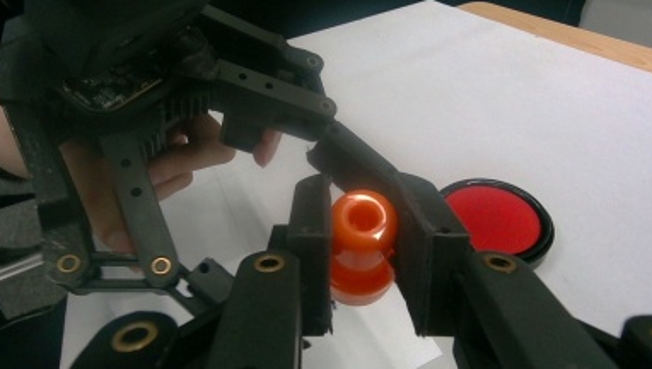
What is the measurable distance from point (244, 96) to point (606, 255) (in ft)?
0.684

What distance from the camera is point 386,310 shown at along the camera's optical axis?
19.4 centimetres

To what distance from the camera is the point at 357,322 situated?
0.627 ft

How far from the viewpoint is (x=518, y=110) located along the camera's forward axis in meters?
0.317

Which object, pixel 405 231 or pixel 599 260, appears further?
pixel 599 260

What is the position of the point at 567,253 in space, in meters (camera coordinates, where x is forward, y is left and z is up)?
(0.205, -0.135, -0.039)

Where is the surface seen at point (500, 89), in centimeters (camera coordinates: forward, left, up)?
(34.4, -16.4, 8.9)

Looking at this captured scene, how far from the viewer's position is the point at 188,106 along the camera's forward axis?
135mm

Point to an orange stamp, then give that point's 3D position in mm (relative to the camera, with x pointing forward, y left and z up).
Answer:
(360, 228), at (92, -9, -11)

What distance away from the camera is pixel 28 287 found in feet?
3.576

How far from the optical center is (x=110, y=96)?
110 millimetres

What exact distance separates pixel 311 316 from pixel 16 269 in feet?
4.752

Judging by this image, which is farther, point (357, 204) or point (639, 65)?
point (639, 65)

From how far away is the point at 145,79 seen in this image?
116 millimetres

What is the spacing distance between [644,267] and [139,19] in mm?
252

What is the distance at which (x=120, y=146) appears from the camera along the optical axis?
0.112 metres

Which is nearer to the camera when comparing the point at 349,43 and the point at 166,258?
the point at 166,258

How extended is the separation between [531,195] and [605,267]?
0.172 ft
